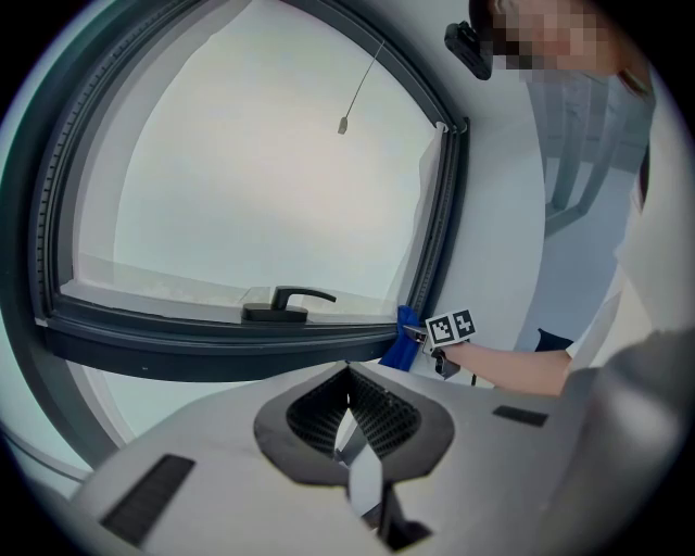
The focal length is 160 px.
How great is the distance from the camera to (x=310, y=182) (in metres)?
0.272

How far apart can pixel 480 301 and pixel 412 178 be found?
403mm

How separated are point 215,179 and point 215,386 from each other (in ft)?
1.219

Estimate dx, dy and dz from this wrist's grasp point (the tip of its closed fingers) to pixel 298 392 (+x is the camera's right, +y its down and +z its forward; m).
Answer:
(-0.031, 0.001, -0.041)

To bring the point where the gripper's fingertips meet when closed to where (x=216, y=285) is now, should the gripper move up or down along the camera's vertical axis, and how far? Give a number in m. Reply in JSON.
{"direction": "up", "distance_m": 0.046}

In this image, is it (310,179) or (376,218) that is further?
(376,218)

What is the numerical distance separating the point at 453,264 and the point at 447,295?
0.329 ft

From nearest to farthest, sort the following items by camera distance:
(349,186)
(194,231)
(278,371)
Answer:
(194,231)
(278,371)
(349,186)

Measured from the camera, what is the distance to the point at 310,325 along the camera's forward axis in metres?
0.304

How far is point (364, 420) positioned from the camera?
0.085 meters

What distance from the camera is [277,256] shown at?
0.279 metres

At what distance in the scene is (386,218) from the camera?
1.310ft

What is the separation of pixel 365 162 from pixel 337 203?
4.99 inches

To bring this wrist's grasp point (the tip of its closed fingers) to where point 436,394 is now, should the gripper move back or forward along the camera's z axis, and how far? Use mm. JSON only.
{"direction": "back", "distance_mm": 47}

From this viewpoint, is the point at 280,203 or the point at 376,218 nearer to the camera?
the point at 280,203

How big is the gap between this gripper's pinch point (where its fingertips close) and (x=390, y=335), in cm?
34.7

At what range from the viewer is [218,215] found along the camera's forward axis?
20.6 cm

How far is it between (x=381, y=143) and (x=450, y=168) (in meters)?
0.283

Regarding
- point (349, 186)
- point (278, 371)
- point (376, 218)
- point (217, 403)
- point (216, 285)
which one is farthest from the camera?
point (376, 218)

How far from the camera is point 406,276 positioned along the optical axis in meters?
0.494

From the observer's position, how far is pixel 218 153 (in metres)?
0.175

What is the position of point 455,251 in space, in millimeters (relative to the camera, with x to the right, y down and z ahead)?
(348, -92, 457)

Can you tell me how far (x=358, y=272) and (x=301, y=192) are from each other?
0.715 feet

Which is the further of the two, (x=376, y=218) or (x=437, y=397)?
(x=376, y=218)

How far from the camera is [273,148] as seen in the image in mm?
217

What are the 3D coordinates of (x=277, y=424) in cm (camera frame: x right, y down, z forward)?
(-2.6, 5.4, 4.7)

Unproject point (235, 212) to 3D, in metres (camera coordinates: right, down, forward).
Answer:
(-0.173, -0.107, 0.219)
